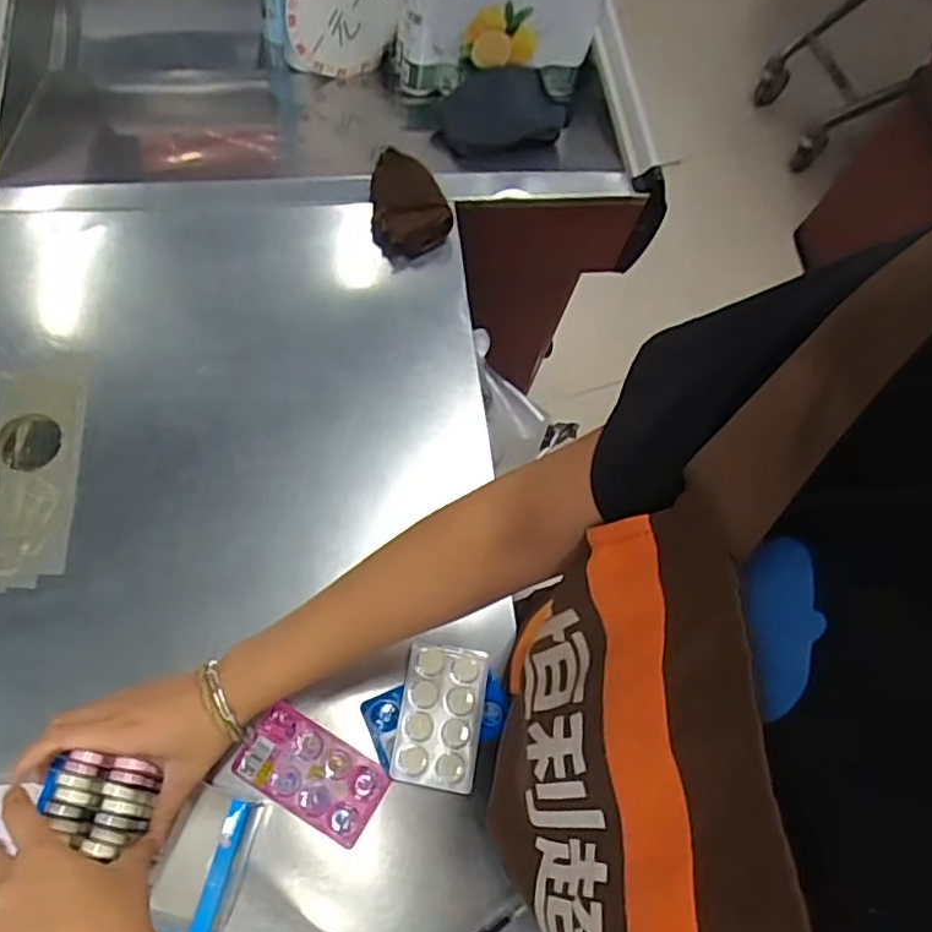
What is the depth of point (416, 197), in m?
0.686
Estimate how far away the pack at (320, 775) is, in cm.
52.8
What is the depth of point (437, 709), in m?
0.538
